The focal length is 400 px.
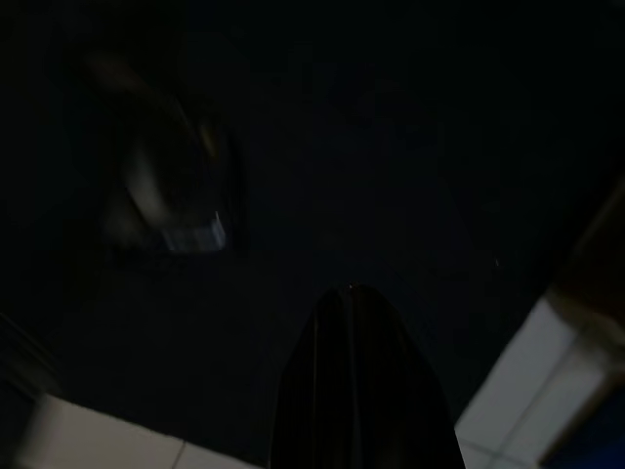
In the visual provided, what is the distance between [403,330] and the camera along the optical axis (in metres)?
0.085

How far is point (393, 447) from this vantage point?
0.063 m
